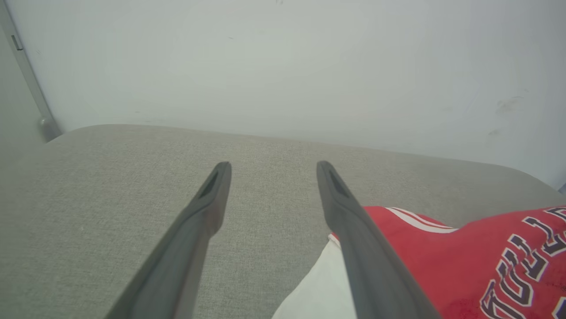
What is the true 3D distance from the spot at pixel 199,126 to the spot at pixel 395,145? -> Close to 24.4 in.
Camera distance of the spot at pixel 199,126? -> 25.7 in.
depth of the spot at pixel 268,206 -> The spot at pixel 268,206 sits about 11.2 in away.
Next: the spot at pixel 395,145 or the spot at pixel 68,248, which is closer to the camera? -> The nearer one is the spot at pixel 68,248.
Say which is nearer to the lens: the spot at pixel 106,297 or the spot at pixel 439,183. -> The spot at pixel 106,297, I think.
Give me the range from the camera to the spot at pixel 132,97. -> That's 23.6 in.
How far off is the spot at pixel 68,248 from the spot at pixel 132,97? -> I get 20.1 in.
